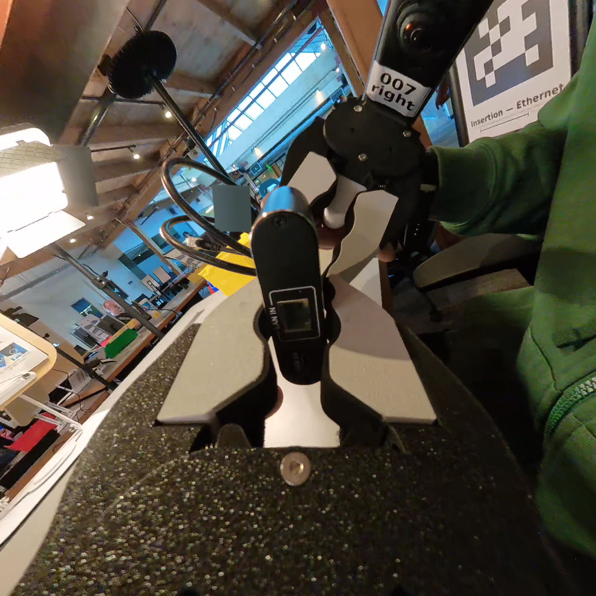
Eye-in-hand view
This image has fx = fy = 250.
Query: How far into the scene is point [323, 1], counting from the camera (cm)? Round it.
Result: 433 cm
Query: point [220, 344] vs point [361, 492], which is further away
Result: point [220, 344]
Query: Please give distance of the black switch at [287, 300] from point [361, 492]. Measure in cm. Round it.
Result: 6 cm
Query: Estimate the real-world distance between point [429, 116] and point [589, 85]. Measure in cm. Round it.
Result: 543 cm
Query: Estimate depth: point [429, 116]. Measure in cm. Round it.
Result: 426 cm
Query: Is it more than 12 cm from the camera to the black switch at [287, 300]?
Result: no
Query: I want the one farther from the camera, point [589, 85] or point [192, 338].
Result: point [589, 85]
Query: Work out how far point [37, 576] is from point [220, 344]. Measure in cm. Round it.
Result: 5 cm
